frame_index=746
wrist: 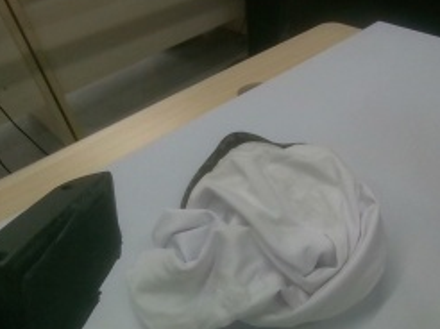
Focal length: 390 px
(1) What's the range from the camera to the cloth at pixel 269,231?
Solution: 24.6 centimeters
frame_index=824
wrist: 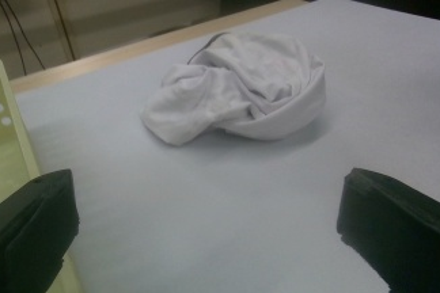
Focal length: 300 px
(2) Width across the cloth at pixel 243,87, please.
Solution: 16.0 centimeters
